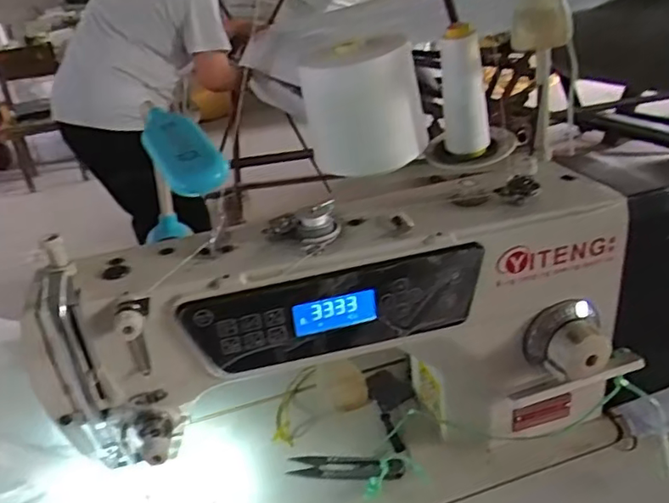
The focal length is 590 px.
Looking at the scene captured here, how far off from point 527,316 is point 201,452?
30.1cm

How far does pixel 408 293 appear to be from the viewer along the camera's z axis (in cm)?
40.5

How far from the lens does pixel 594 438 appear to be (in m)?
0.491

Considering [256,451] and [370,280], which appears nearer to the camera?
[370,280]

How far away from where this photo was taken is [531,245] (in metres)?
0.414

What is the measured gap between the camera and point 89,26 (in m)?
1.467

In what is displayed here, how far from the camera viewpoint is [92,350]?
0.373 meters

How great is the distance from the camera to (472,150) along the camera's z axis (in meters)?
0.726

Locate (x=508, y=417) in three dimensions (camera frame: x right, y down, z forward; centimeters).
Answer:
(14.0, 13.3, 47.6)

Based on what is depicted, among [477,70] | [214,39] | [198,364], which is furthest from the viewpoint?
[214,39]

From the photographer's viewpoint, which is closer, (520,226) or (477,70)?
(520,226)

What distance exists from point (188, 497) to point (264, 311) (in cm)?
20.9

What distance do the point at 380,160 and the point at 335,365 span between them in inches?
11.39

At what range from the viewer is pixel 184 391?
40.2 centimetres

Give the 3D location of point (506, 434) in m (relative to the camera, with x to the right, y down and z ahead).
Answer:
(0.140, 0.149, 0.481)

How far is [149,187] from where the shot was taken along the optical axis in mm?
1693

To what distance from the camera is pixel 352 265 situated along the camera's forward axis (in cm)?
39.0

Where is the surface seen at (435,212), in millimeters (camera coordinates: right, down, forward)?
(73, -28, 426)

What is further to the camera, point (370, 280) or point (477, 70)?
point (477, 70)

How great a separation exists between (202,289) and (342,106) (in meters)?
0.415

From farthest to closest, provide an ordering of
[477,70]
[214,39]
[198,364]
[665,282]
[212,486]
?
[214,39]
[477,70]
[212,486]
[665,282]
[198,364]

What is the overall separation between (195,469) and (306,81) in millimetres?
457

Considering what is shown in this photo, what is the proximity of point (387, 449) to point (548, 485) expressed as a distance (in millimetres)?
132
